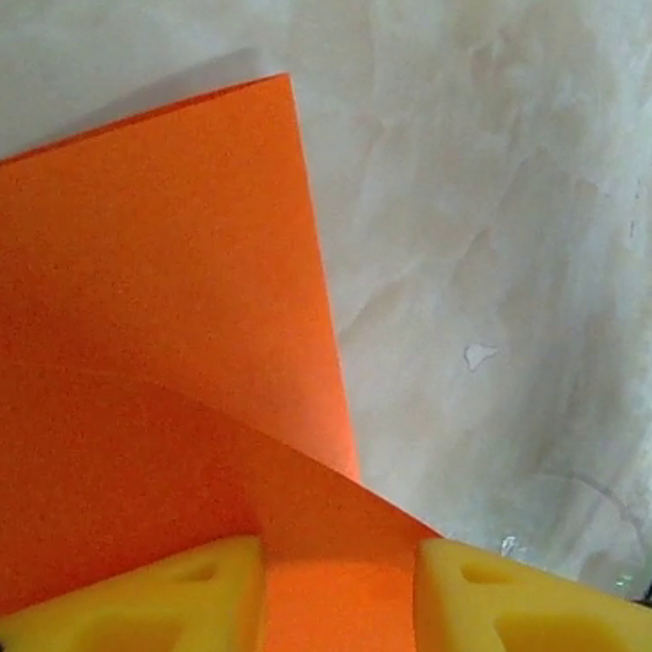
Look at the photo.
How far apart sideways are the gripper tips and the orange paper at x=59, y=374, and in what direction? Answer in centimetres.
Best guess: 3 cm left.
